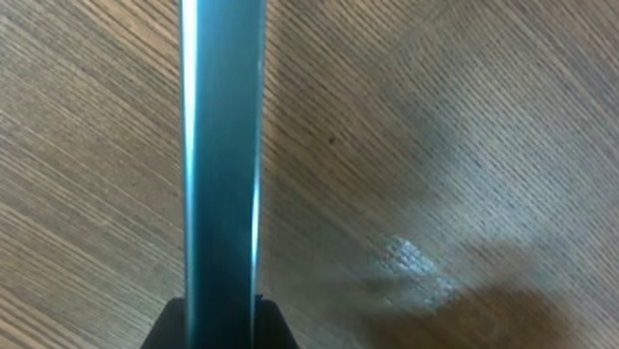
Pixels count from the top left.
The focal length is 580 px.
camera range to the phone @ (224, 70)	6 centimetres.
measured depth of point (92, 267)	24 centimetres.
point (262, 340) z distance from camera	8 centimetres.
distance point (92, 267) to point (365, 25)	15 centimetres.
point (614, 63) depth (from camera)	25 centimetres.
point (365, 25) vs point (614, 88) nearer camera	Point (365, 25).
point (271, 247) depth	26 centimetres.
